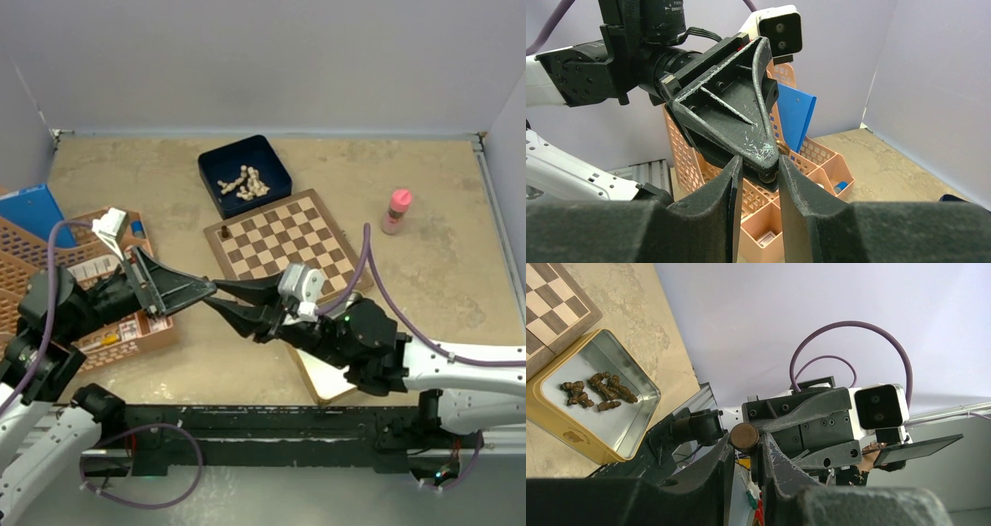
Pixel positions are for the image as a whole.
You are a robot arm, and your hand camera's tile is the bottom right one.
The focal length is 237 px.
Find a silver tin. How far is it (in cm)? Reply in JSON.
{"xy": [638, 422], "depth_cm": 49.6}
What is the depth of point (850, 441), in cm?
21.6
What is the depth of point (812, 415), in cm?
19.7
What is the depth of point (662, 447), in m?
0.559
